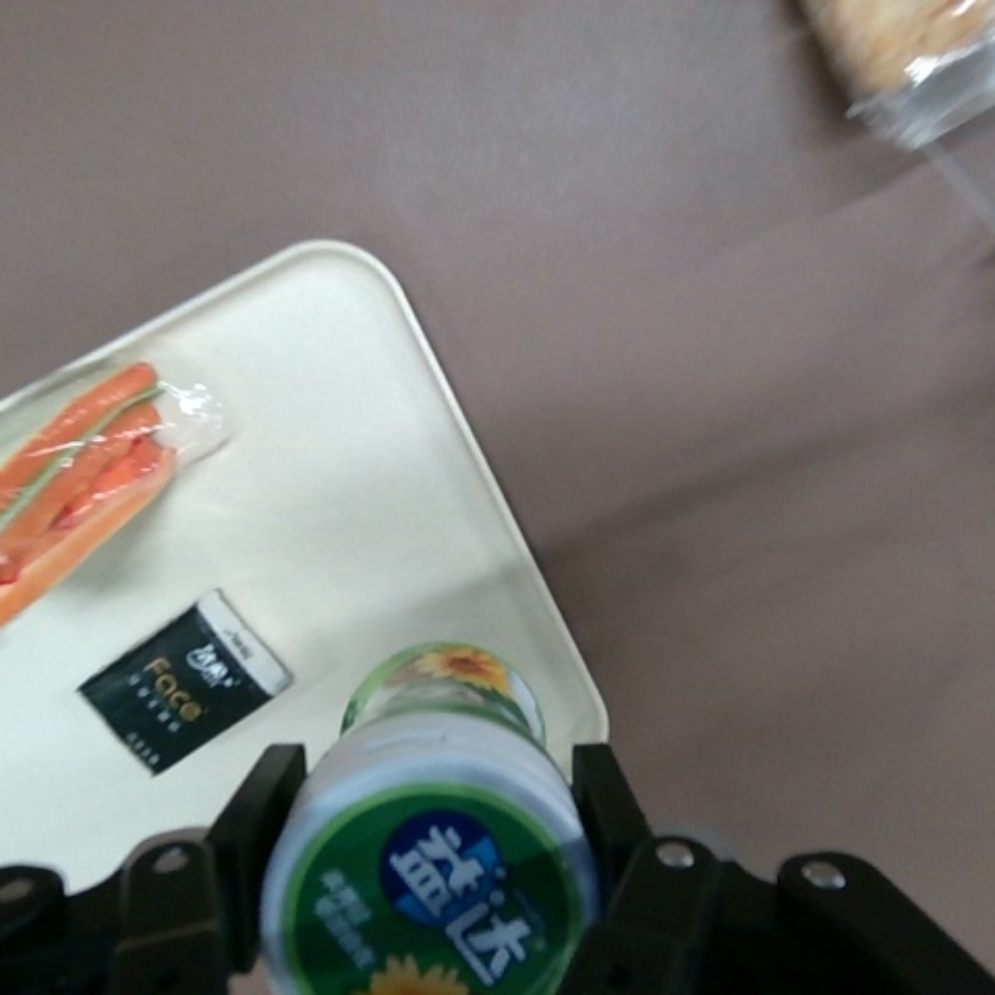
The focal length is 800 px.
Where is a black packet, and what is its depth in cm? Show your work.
Pixel: (183, 680)
Edge pixels: (115, 735), (253, 636)
Apparent span = sqrt((253 - 115)^2 + (735 - 636)^2) = 170 px
Physical span ≈ 7.4 cm
Depth = focal length * physical span / apparent span = 800 * 7.4 / 170 = 34.8 cm
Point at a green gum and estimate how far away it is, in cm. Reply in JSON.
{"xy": [428, 838], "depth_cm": 12.2}
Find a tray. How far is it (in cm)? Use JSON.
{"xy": [320, 455], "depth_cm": 34.7}
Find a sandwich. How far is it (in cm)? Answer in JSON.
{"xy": [42, 492], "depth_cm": 28.3}
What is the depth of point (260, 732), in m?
0.381
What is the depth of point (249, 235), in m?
0.328
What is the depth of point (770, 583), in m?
0.356
